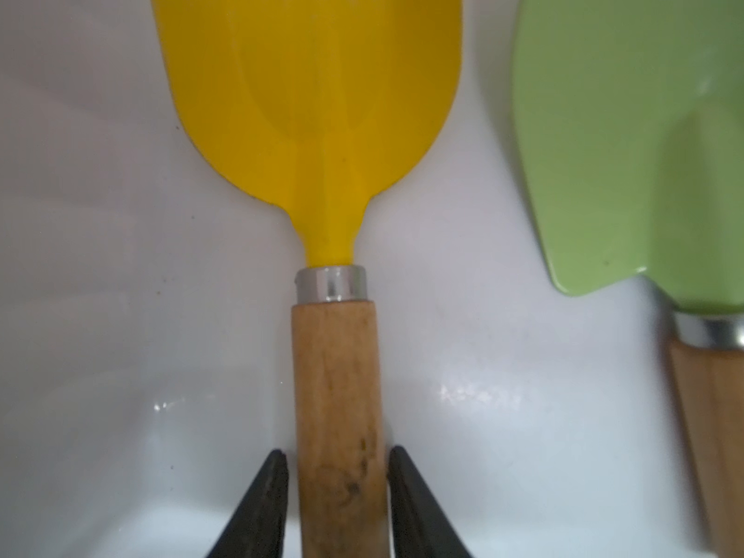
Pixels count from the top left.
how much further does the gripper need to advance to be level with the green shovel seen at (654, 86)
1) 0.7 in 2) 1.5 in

1

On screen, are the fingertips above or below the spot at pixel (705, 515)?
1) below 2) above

2

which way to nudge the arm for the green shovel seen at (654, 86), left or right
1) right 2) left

1

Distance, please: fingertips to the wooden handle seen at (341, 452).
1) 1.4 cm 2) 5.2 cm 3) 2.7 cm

3

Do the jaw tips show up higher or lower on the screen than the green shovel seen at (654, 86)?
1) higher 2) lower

2

